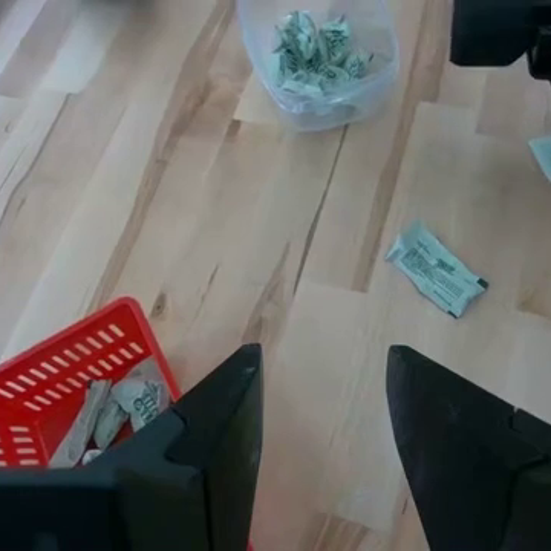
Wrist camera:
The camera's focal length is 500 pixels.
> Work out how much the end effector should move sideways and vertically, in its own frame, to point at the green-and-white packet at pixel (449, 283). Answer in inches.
right by 3.6 / down by 2.0
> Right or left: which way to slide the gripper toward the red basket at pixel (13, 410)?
left
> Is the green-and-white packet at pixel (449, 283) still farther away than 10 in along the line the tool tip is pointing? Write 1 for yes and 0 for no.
0
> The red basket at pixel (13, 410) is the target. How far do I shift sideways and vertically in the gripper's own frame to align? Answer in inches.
left by 6.5 / down by 4.5
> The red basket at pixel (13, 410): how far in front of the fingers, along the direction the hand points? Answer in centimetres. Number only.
14.6
